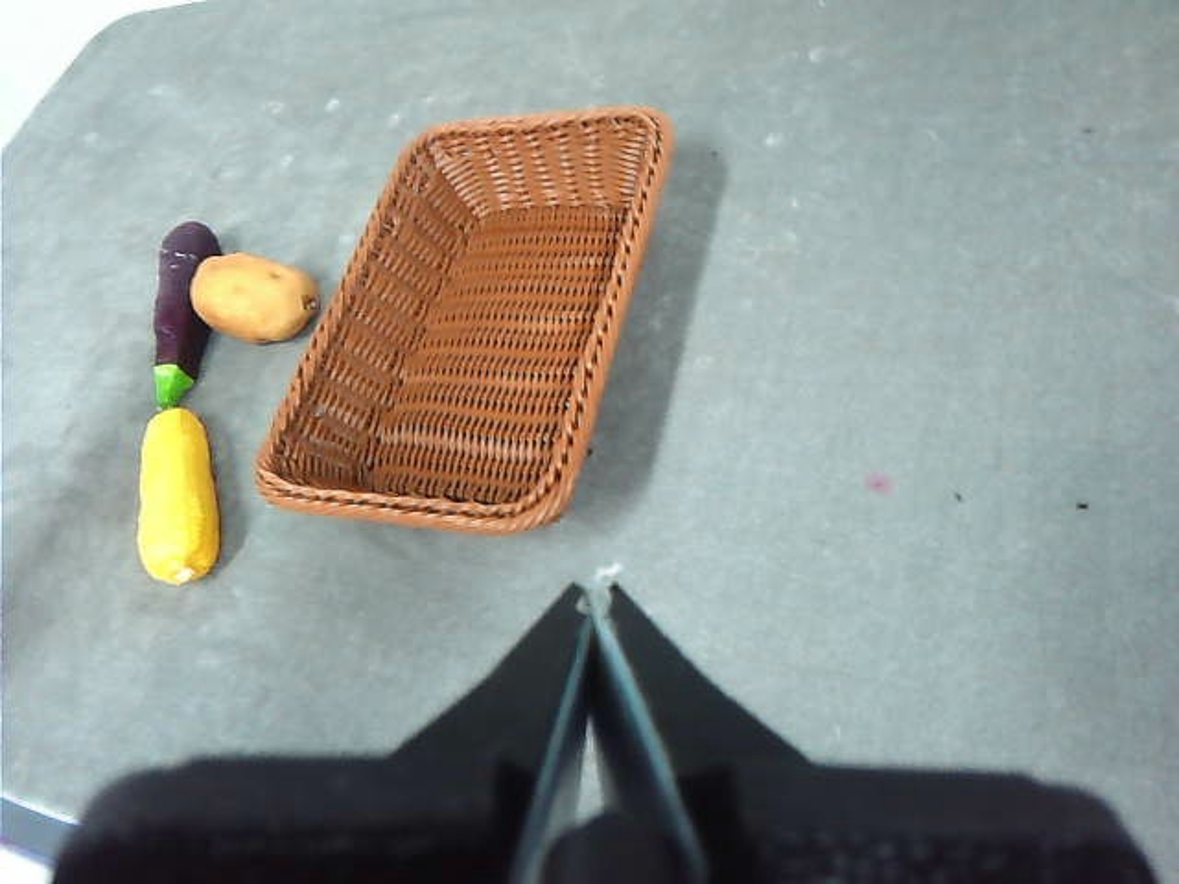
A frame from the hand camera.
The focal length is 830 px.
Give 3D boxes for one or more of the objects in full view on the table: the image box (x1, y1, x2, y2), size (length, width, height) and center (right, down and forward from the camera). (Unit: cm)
brown wicker basket: [256, 107, 672, 532], [27.5, 18.5, 6.4], [-5.7, -7.0, 49.7] cm

